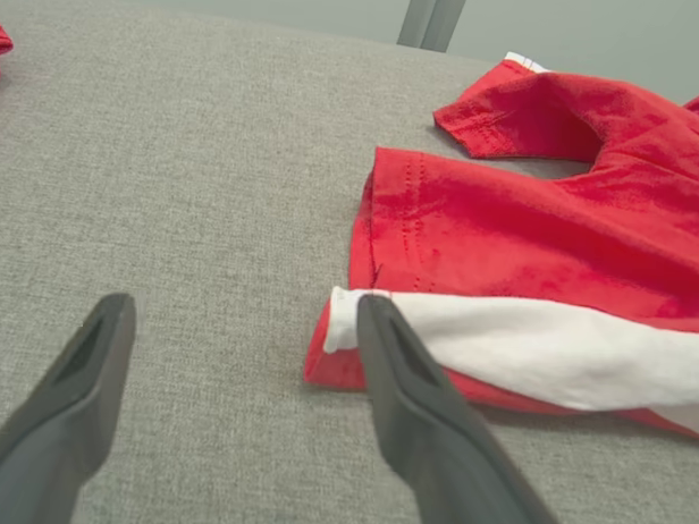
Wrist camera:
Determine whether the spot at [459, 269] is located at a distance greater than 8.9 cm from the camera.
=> yep
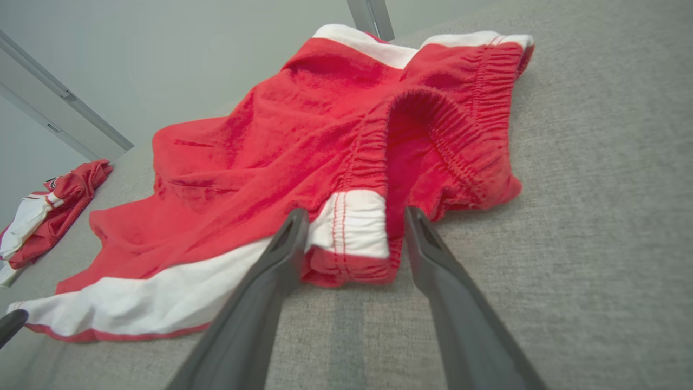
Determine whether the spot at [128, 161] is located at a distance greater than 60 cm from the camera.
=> nope
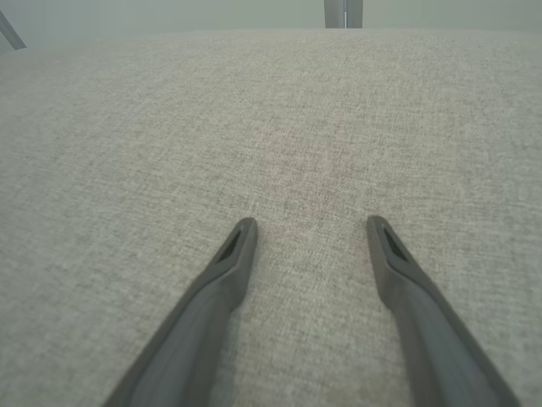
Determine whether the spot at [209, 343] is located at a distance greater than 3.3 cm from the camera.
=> yep
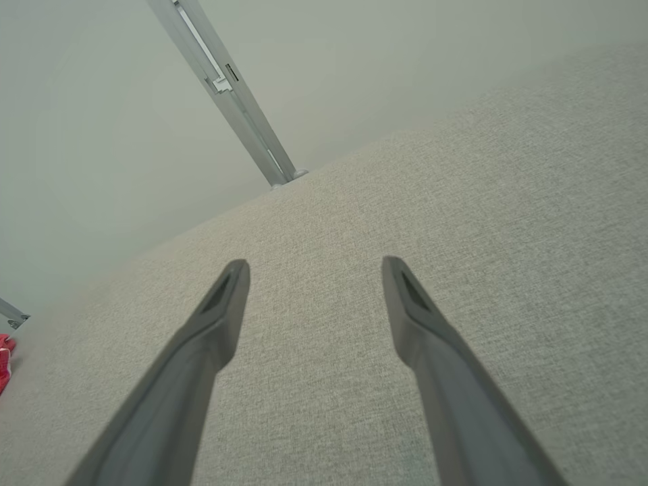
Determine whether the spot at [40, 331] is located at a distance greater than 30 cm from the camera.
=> yep
